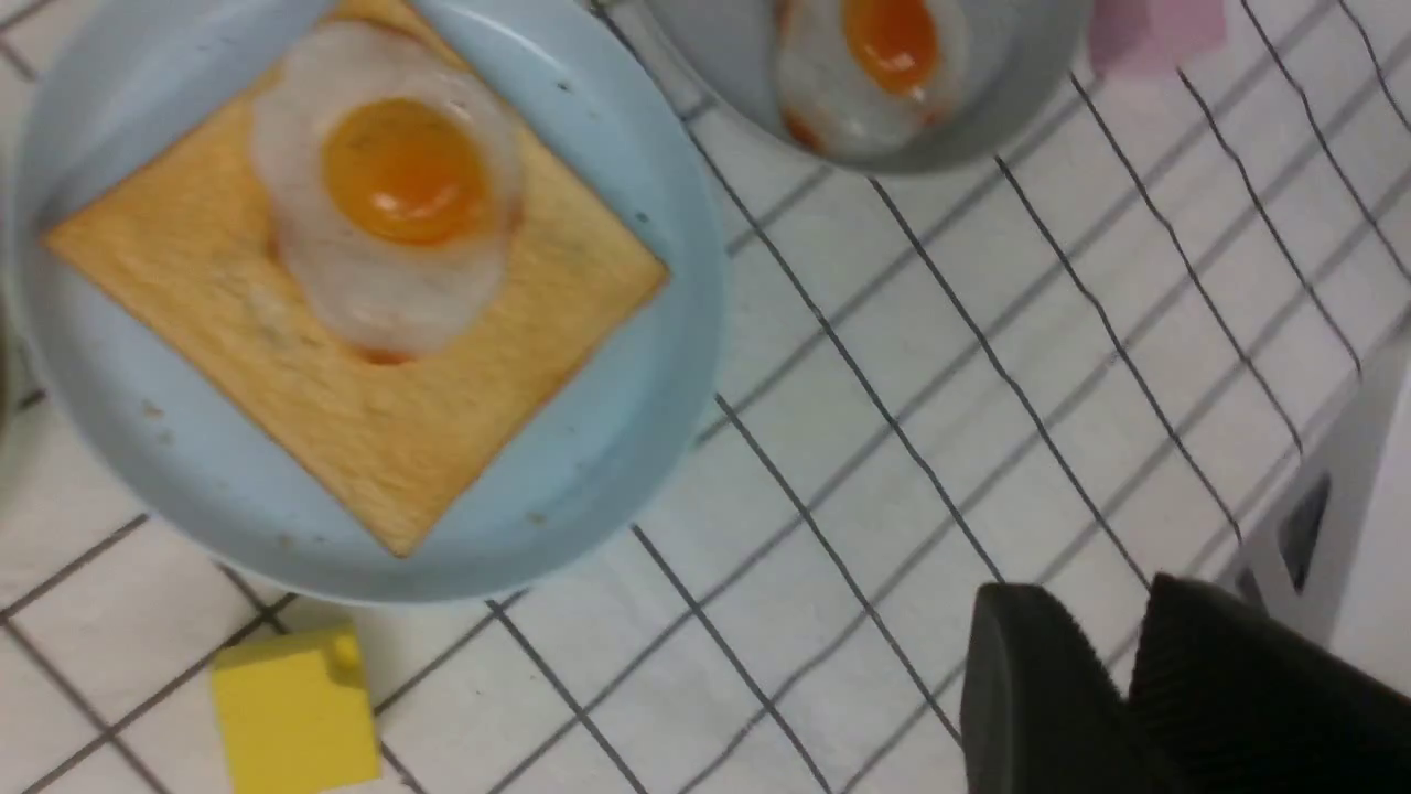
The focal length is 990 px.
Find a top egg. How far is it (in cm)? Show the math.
Position in the image: (869, 62)
Opposite edges: (776, 79), (960, 79)
Size in the image = 960 − 776 = 184 px
Physical size ≈ 6.9 cm
Distance from the camera = focal length × physical size / size in the image = 990 × 6.9 / 184 = 37.1 cm
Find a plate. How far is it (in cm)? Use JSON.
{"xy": [163, 56], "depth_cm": 28.3}
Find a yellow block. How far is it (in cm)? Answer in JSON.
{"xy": [287, 682], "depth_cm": 25.9}
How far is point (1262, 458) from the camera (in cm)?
41.5
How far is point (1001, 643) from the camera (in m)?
0.103
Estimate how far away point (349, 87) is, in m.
0.276
